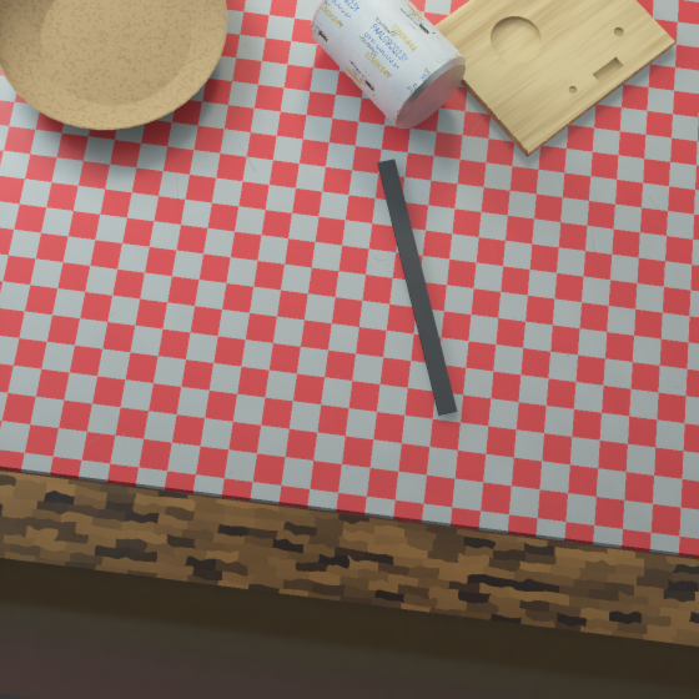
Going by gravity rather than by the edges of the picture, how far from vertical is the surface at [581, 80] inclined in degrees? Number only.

89

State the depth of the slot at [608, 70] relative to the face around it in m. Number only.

0.005

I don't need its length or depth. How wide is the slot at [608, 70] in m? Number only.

0.010

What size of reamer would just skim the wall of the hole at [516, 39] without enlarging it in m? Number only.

0.044

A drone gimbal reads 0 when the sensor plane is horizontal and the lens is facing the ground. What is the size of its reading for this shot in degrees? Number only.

13

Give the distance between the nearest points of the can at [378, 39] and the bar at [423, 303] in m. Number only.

0.024

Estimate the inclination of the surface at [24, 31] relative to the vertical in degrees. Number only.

62

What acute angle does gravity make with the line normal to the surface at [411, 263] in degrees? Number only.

0

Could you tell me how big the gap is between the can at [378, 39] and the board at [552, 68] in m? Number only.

0.014

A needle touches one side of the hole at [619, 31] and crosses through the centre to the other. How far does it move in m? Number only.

0.009

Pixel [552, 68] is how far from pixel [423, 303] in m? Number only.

0.231

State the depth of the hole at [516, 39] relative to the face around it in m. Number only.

0.005

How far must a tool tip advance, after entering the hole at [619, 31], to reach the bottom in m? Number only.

0.004

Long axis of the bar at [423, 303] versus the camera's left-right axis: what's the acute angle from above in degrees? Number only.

78

